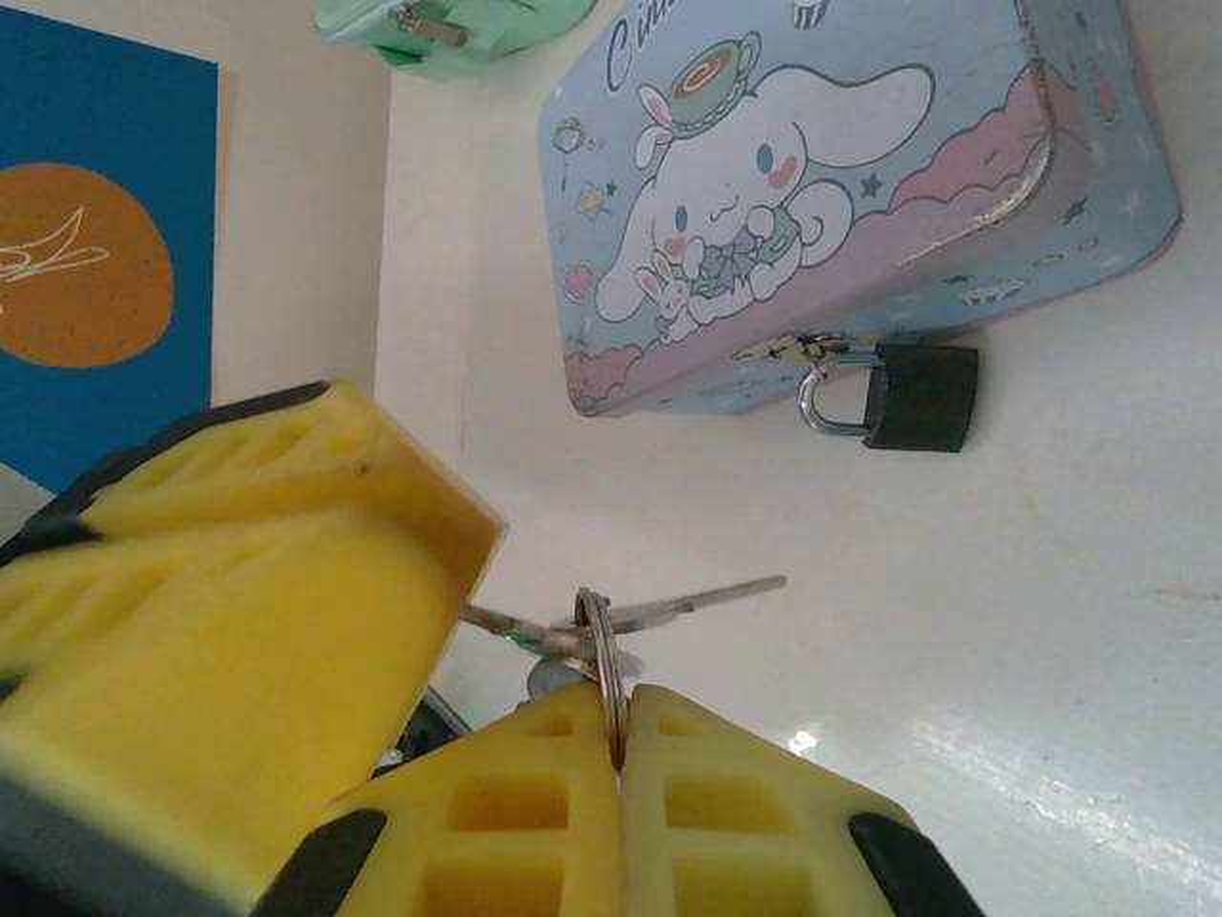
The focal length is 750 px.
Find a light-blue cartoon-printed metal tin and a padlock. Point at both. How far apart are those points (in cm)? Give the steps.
Light-blue cartoon-printed metal tin: at (774, 172), depth ≈ 19.5 cm
Padlock: at (923, 386), depth ≈ 21.7 cm
Difference in the image plane ≈ 7.2 cm
Depth difference = 21.7 − 19.5 = 2.2 cm
Distance = √(difference in the image plane² + depth difference²) = √(7.2² + 2.2²) = 7.5 cm
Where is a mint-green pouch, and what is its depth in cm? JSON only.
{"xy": [443, 39], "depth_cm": 41.8}
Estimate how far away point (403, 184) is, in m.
0.632
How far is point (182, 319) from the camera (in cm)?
65.3
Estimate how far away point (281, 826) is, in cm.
7.0
